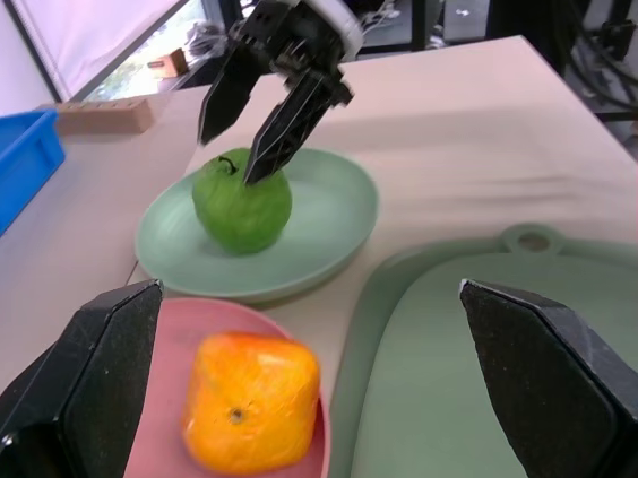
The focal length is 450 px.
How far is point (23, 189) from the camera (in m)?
0.486
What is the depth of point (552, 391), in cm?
7.1
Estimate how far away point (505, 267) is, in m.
0.283
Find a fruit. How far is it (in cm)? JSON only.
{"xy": [248, 402], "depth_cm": 18.8}
